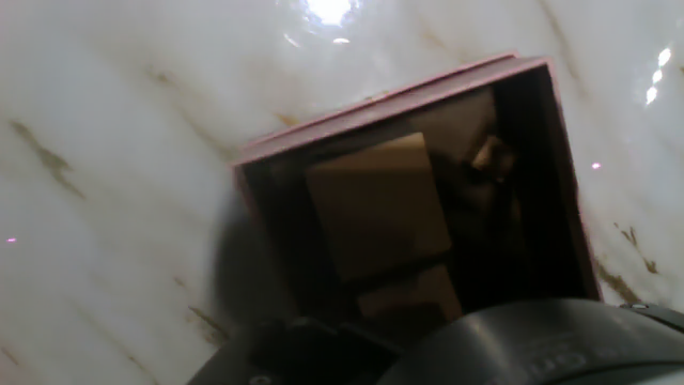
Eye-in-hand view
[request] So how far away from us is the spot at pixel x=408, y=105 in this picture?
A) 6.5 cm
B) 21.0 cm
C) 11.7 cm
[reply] B
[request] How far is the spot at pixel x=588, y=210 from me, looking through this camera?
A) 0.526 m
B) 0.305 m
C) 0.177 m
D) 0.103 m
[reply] B
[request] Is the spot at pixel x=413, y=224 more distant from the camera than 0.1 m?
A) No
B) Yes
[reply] B
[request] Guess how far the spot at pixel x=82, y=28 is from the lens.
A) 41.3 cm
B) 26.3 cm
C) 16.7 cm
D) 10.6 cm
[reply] B
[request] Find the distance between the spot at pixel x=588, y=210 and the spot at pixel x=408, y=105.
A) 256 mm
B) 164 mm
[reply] B
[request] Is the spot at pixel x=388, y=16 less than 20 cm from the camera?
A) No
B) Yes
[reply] A
